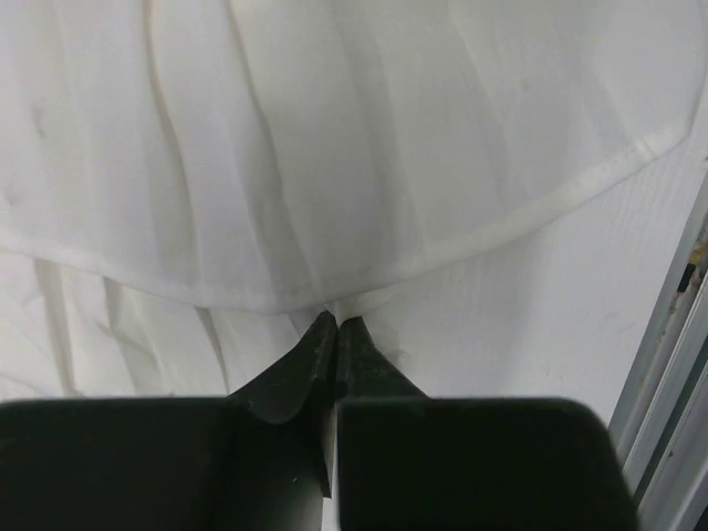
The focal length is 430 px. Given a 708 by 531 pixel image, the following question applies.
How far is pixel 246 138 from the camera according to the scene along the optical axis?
12.0 cm

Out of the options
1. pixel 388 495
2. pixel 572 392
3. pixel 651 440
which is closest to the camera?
pixel 388 495

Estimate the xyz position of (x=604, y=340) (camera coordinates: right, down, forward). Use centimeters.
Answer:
(8.8, 2.4, 15.3)

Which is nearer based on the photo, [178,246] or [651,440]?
[178,246]

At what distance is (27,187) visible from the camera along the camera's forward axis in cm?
13.1

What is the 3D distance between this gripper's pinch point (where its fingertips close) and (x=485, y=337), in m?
0.052

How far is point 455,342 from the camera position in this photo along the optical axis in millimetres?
154

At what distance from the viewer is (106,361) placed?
156 millimetres

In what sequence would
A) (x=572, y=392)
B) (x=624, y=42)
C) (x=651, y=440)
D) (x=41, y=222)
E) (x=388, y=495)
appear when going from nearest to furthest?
1. (x=388, y=495)
2. (x=624, y=42)
3. (x=41, y=222)
4. (x=572, y=392)
5. (x=651, y=440)

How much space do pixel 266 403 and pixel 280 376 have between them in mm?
16

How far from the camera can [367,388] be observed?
0.082 meters

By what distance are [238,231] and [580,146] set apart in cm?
10.2

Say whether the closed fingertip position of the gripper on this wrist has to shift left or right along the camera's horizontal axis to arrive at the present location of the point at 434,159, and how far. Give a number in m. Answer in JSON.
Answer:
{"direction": "right", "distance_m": 0.028}

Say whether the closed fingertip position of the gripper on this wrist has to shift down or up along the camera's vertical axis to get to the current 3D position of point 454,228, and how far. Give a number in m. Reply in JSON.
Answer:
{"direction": "up", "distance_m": 0.029}

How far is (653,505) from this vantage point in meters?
0.210

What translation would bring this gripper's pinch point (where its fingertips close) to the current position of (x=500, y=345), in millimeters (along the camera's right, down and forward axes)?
(57, 10, 5)

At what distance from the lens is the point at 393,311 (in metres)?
0.149

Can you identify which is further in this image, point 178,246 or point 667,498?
point 667,498

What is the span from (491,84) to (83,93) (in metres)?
0.112

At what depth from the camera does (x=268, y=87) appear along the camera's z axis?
11.6 centimetres

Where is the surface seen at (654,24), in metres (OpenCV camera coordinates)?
(0.076, -0.063, 0.109)

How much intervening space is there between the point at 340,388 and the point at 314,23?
0.091 meters

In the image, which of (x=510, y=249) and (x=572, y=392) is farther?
(x=572, y=392)

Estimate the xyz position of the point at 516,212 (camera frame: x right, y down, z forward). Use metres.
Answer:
(0.047, -0.017, 0.128)

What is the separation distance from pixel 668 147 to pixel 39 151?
0.181 m

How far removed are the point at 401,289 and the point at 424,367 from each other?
3.4 cm

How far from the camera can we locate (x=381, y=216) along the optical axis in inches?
5.12
